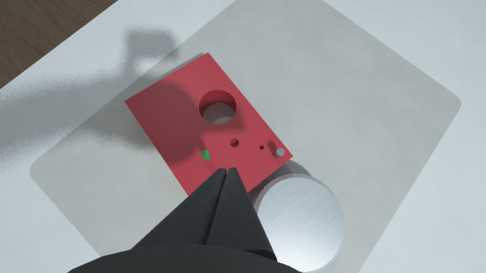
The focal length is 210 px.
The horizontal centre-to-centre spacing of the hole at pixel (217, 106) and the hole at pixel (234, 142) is 4.1 centimetres.
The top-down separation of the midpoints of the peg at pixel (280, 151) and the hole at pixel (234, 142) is 4.2 centimetres.
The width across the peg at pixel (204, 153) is 0.6 centimetres.
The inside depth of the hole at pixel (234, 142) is 0.8 centimetres.
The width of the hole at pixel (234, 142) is 0.9 centimetres.
